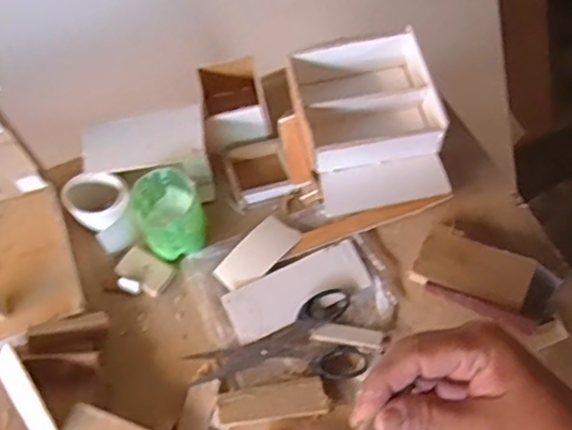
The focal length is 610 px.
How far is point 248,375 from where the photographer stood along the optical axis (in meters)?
0.52

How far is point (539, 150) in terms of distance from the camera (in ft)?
5.62

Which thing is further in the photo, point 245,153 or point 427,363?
point 245,153

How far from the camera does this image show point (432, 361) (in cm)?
30.2

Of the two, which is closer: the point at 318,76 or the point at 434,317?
the point at 434,317

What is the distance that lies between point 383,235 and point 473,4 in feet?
2.85

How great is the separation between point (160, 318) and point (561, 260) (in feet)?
1.24

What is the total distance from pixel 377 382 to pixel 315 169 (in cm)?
29.8

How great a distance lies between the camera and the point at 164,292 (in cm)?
56.9

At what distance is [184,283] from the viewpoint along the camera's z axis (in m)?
0.57

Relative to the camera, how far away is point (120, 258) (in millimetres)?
591

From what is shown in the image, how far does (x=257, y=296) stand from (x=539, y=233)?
10.99 inches

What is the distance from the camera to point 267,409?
49.8 centimetres

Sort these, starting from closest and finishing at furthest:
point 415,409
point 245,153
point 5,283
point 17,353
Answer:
1. point 415,409
2. point 17,353
3. point 5,283
4. point 245,153

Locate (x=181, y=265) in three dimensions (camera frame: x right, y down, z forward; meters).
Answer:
(-0.097, 0.048, 0.578)

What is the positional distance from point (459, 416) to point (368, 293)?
0.854 ft

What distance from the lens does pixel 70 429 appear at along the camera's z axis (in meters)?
0.48

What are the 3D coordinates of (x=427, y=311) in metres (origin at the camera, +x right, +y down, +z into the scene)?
(0.130, 0.089, 0.546)

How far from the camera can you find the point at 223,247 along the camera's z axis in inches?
23.15

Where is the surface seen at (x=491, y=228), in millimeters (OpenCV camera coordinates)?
(203, 13, 585)

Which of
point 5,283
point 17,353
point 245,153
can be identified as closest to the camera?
point 17,353

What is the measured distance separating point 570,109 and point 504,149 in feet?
3.51

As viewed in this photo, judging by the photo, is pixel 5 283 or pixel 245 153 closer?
pixel 5 283
